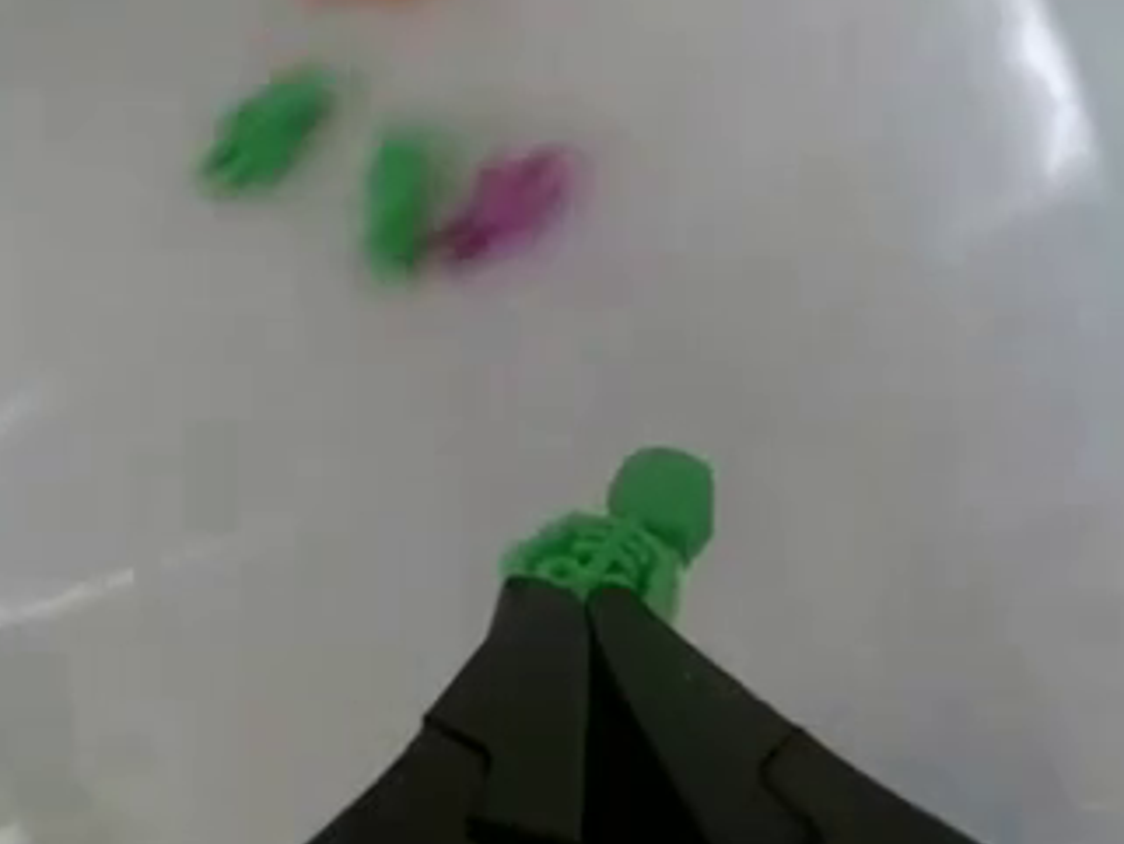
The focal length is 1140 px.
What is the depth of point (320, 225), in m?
0.264
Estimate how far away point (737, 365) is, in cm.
23.7
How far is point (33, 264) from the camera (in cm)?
28.8
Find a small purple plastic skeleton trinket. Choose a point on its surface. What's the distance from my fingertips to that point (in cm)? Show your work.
Where the fingertips would meet: at (591, 637), depth: about 10.9 cm
Small purple plastic skeleton trinket: at (526, 183), depth: about 24.3 cm
Ahead = object depth - fingertip depth = 24.3 - 10.9 = 13.4 cm
Right of the fingertips: about -0.1 cm
Down from the fingertips: about -7.3 cm
Total distance = sqrt(ahead^2 + right^2 + down^2) = sqrt(13.4^2 + (-0.1)^2 + (-7.3)^2) = 15.3 cm
